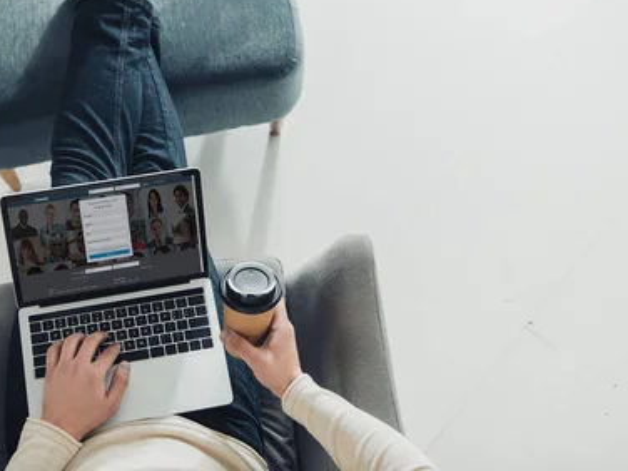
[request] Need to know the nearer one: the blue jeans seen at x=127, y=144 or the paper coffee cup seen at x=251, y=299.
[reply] The paper coffee cup is nearer.
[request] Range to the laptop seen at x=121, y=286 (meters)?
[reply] Depth: 1.92m.
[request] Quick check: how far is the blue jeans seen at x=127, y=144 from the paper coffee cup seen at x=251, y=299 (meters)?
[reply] approx 0.47m
